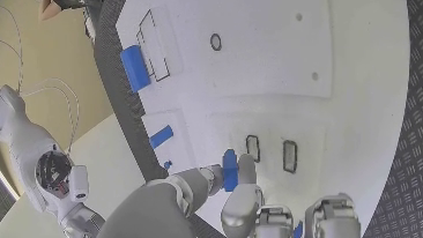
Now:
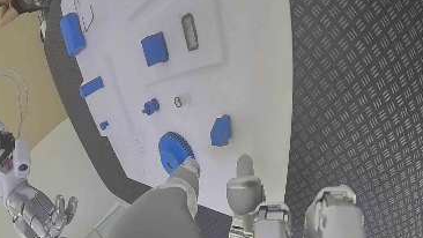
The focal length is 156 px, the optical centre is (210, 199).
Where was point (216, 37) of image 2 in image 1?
[315, 176]
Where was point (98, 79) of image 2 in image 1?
[167, 128]
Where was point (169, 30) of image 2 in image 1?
[266, 141]
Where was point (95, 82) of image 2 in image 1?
[164, 132]
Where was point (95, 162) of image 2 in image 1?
[144, 174]
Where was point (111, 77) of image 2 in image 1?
[182, 131]
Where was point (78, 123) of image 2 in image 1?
[130, 137]
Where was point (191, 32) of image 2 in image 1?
[291, 157]
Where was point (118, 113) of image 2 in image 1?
[186, 163]
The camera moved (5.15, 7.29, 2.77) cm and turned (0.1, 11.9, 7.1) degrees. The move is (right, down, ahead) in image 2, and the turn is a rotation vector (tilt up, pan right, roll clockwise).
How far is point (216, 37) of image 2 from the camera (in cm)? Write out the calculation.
Match in image 1: (315, 176)
Lens distortion: too large to triangulate
Depth by eye ~ 9.2 cm
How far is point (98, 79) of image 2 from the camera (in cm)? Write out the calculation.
Match in image 1: (167, 128)
Lens distortion: too large to triangulate
Depth by eye ~ 17.4 cm
